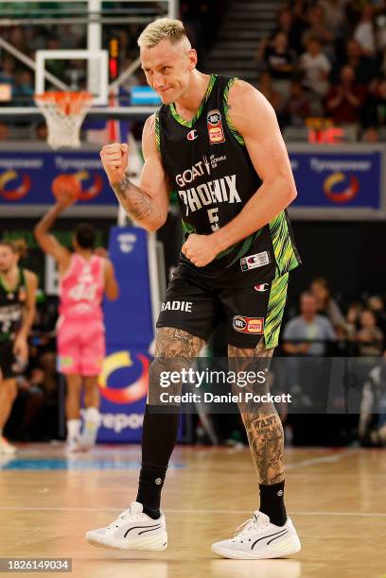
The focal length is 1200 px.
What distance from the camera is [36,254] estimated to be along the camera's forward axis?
17125 mm

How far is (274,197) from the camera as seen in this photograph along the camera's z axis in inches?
202

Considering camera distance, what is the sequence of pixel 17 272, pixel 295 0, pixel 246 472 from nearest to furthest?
pixel 246 472
pixel 17 272
pixel 295 0

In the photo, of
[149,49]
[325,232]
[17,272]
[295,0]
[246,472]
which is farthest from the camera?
[295,0]

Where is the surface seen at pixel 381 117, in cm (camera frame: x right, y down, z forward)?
(273, -248, 1731)

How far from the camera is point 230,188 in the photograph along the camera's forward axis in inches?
208

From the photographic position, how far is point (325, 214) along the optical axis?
15.4 metres

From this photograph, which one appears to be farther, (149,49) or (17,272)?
(17,272)

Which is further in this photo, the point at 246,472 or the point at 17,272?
the point at 17,272

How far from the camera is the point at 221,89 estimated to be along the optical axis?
5.29 meters

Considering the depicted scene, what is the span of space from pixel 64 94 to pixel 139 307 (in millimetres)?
2354

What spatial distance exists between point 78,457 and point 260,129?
629cm

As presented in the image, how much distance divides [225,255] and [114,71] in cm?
817

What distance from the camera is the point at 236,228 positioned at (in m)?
5.13

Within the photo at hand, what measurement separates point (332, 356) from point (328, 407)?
522 centimetres

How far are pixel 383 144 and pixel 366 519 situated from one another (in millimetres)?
9235

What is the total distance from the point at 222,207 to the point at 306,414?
7.71 m

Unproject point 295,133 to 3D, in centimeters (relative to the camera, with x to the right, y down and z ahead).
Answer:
(140, -212, 1631)

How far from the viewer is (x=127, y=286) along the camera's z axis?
12.7 m

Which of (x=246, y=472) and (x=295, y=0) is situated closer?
(x=246, y=472)

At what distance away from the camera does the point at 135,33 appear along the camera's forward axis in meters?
14.0

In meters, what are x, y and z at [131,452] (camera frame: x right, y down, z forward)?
(-0.59, 1.57, 11.47)

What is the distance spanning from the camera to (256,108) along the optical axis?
5176 mm
